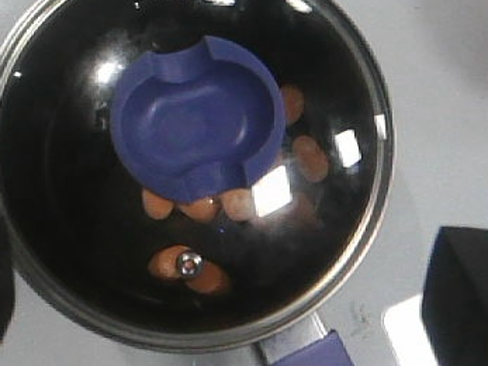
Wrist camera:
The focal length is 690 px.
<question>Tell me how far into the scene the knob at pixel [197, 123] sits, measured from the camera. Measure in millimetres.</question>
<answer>That's 245 mm.</answer>
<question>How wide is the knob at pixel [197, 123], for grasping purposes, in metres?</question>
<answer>Close to 0.06 m.</answer>
